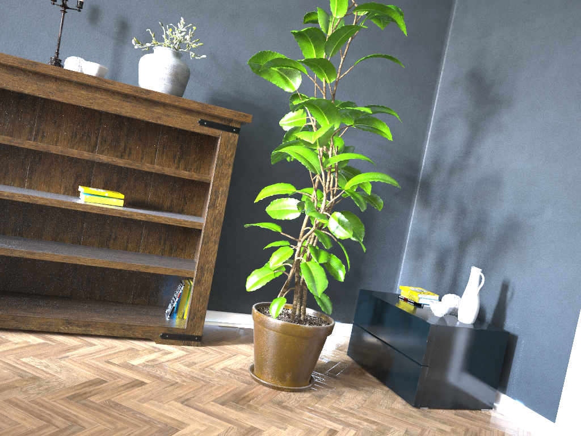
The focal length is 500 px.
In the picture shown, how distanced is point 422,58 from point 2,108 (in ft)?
8.00

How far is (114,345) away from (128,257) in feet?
1.46

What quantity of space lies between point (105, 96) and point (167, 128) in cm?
50

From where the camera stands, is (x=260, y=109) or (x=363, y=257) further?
(x=363, y=257)

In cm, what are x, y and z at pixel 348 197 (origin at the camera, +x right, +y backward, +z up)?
(37, -317, 18)

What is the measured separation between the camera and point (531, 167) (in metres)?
2.49

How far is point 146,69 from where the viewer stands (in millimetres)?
2354

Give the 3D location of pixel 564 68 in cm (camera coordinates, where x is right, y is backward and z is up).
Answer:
(131, -240, 75)

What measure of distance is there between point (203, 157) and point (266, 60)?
2.32ft

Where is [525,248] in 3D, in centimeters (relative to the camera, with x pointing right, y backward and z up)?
(114, -245, -11)

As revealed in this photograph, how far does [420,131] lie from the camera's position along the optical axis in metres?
3.30

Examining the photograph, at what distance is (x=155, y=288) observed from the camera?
2776mm

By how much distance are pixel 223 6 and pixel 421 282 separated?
6.56 feet

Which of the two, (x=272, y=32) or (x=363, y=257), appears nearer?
(x=272, y=32)

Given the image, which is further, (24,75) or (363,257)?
(363,257)

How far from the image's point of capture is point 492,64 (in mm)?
2864

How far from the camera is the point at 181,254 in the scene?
2.80 metres

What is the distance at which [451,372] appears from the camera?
2.27 metres

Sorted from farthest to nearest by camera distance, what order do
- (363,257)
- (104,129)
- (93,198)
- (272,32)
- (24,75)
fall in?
(363,257), (272,32), (104,129), (93,198), (24,75)

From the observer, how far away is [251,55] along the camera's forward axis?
2851 millimetres

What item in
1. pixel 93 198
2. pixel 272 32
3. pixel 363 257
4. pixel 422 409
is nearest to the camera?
pixel 422 409

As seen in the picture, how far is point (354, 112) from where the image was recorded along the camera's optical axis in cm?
245

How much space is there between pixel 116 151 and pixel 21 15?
770 mm
